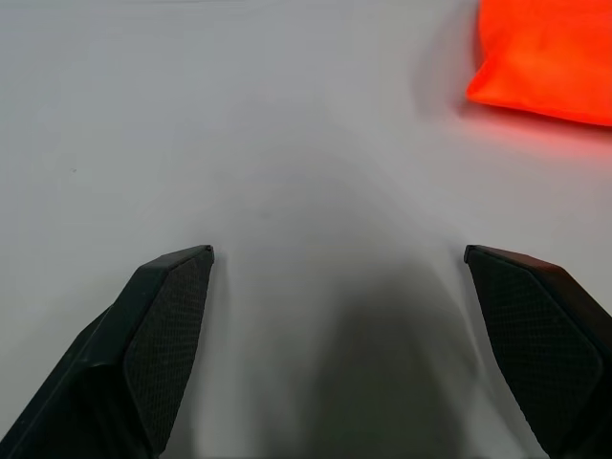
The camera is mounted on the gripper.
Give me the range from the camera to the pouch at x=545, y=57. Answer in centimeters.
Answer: 13.1 centimeters
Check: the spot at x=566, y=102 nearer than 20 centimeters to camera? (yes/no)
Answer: Yes
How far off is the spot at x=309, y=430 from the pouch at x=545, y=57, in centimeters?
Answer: 14.3 centimeters
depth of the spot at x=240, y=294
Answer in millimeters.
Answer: 100 millimeters
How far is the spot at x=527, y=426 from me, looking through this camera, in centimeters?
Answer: 8.2 centimeters
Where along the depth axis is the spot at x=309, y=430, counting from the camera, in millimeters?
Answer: 84 millimeters
